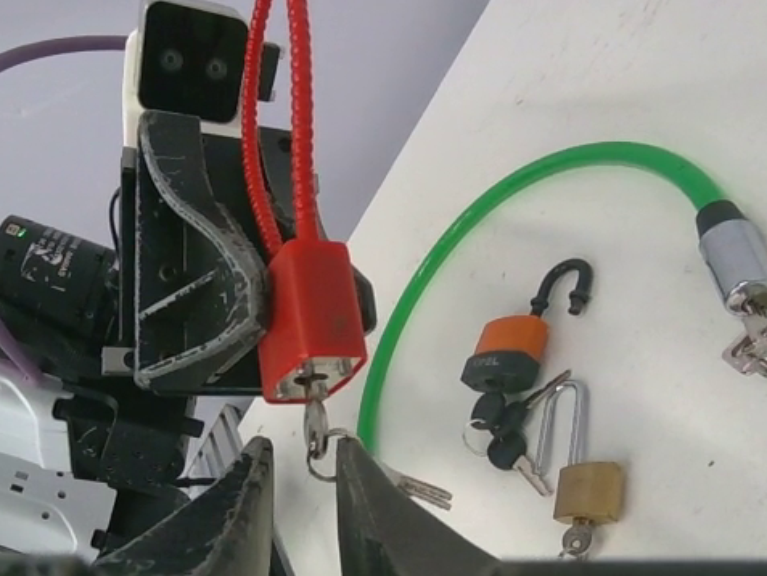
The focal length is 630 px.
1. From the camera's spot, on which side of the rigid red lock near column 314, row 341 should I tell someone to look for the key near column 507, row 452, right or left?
right
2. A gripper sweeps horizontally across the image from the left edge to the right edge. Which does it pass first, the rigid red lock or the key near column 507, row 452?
the rigid red lock
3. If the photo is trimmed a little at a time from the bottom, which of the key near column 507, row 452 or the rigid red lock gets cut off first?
the key
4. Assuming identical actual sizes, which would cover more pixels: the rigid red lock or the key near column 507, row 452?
the rigid red lock
